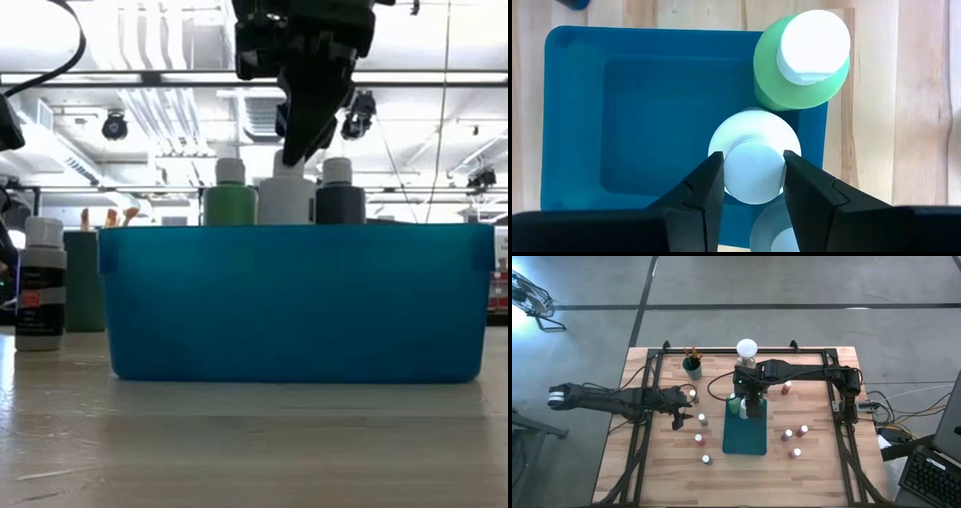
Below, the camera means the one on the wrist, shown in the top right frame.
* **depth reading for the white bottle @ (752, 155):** 9.4cm
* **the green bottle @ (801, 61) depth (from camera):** 9.1cm
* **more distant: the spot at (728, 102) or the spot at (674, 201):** The spot at (728, 102)
